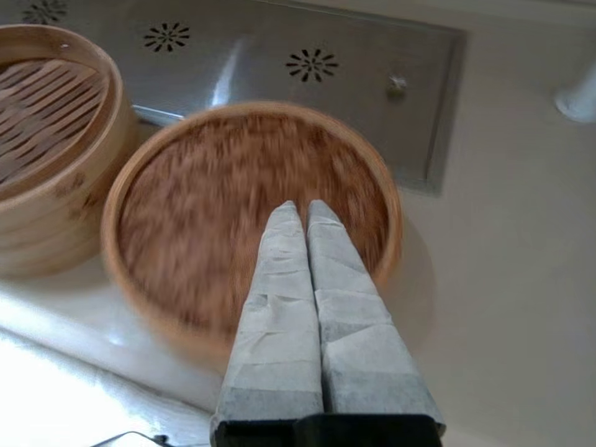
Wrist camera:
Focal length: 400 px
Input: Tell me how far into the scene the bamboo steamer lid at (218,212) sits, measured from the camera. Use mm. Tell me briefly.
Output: About 379 mm.
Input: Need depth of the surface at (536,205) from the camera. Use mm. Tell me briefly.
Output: Close to 521 mm.
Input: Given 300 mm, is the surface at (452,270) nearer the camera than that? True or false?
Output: False.
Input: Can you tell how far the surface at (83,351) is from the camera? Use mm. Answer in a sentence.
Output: That's 408 mm.
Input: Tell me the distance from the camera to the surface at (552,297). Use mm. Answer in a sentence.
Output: It's roughly 456 mm from the lens.
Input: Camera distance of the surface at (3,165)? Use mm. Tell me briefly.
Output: Estimated at 410 mm.
